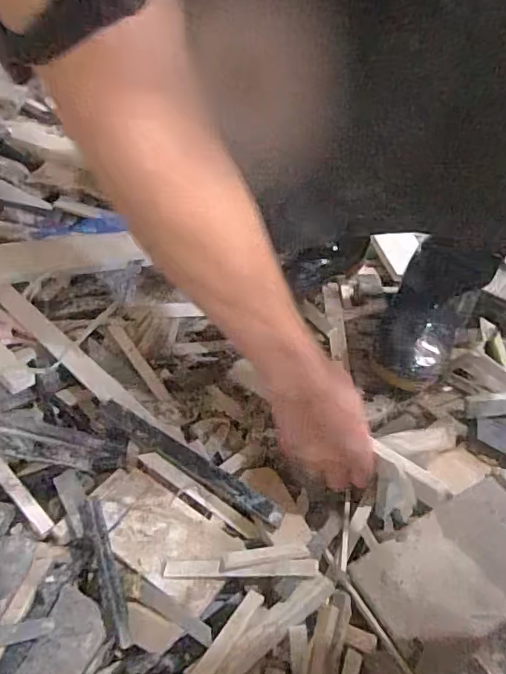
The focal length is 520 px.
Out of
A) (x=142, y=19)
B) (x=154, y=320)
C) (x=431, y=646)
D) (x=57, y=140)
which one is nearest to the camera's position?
(x=142, y=19)

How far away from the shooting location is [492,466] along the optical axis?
1.877 ft

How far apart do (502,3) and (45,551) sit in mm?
550

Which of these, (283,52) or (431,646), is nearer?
(431,646)

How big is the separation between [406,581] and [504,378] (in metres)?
0.382

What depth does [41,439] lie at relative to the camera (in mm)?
507

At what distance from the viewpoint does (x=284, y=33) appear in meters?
0.434

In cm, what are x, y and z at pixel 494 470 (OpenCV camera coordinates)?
(27.1, 15.0, 56.9)

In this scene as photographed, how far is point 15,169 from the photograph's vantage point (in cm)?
72.2

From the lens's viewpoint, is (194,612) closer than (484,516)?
Yes

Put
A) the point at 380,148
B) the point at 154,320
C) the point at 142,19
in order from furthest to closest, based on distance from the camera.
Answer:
the point at 154,320 > the point at 380,148 > the point at 142,19

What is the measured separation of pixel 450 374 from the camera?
676 mm

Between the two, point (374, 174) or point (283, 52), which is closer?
point (283, 52)

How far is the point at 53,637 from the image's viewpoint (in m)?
0.404

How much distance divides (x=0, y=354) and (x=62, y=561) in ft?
0.752

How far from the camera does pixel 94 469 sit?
1.676 feet

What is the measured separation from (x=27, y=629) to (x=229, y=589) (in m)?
0.165

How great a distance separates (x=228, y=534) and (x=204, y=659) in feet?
0.347

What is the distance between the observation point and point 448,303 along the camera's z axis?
64.3 centimetres

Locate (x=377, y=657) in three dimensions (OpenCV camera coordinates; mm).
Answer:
(101, 262, 407)

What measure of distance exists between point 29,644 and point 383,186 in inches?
20.04

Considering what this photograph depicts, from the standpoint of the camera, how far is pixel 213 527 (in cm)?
47.4

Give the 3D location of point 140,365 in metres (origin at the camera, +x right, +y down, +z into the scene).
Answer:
(-0.125, 0.033, 0.583)
